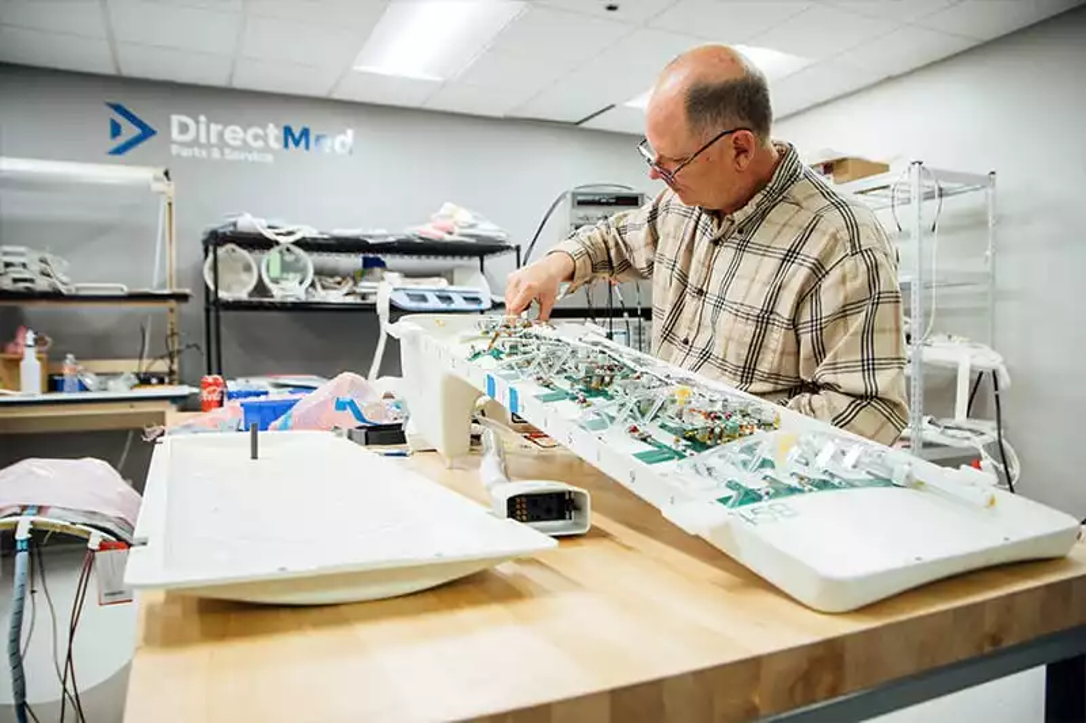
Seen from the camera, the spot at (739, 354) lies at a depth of 1699 mm.
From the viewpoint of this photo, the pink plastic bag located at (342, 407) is 1842 mm away.
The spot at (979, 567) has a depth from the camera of 965 mm.
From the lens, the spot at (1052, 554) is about 1004 mm away.
